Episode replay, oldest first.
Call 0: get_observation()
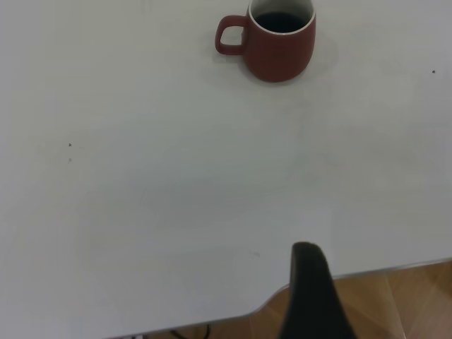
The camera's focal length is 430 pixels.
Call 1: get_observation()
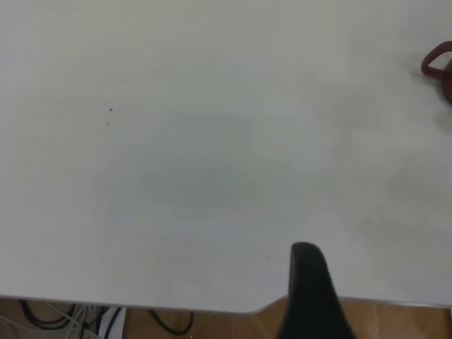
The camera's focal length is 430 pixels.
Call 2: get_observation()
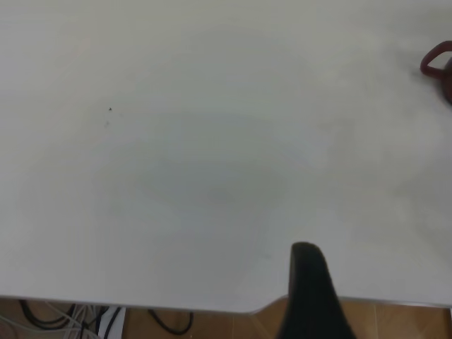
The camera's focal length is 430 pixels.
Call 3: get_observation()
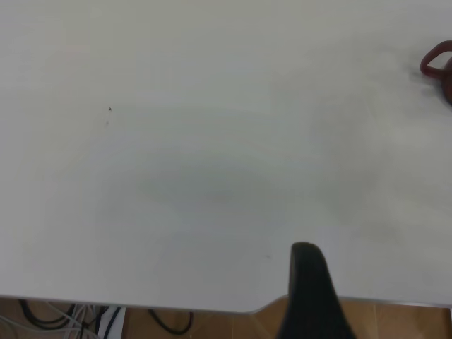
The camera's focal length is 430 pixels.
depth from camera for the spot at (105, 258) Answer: Roughly 17.8 inches.
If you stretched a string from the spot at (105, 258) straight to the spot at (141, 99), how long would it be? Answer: Roughly 7.7 inches.
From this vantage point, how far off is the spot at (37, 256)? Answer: Roughly 17.6 inches.
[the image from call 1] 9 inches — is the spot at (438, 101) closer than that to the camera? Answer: No.
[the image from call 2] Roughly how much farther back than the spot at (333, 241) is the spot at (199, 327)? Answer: Roughly 28.7 inches.
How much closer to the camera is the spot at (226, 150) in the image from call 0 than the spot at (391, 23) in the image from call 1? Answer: 6.6 inches.
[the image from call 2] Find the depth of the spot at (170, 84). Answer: Roughly 21.3 inches.
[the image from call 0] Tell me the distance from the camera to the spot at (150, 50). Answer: Roughly 19.3 inches.
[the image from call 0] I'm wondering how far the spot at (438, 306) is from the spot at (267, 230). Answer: Roughly 36.8 inches.
